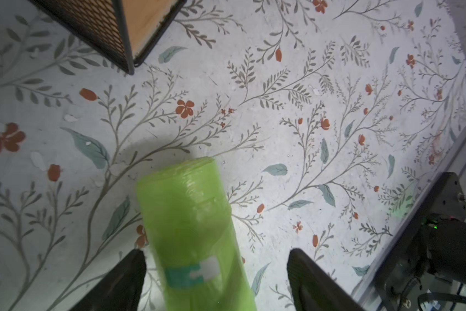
How far do you have to raise or lower the gripper, in its own frame, to point straight at the green roll located at [187, 219]? (in metres)
Answer:
A correction of 0.019 m up.
Would you say the green roll located at [187, 219] is left or right of the gripper?
Answer:
That's left.
What's the z-distance of the green roll located at [187, 219] from the camera? (in metres)
Answer:
Close to 0.093 m.
